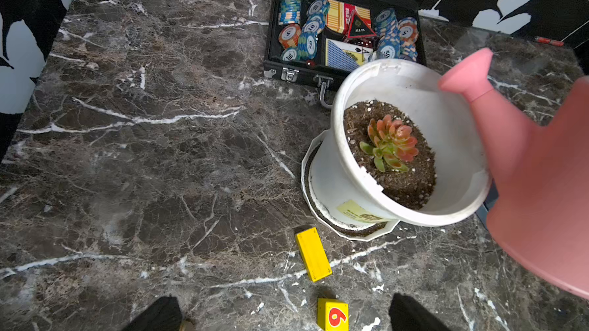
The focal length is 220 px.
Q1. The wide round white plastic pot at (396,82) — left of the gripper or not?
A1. no

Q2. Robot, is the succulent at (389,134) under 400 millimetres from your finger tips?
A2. yes

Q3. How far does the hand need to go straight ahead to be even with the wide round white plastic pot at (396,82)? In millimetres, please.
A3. 210

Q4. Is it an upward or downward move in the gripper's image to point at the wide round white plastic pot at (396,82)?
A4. up

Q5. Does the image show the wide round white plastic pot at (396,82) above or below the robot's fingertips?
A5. above

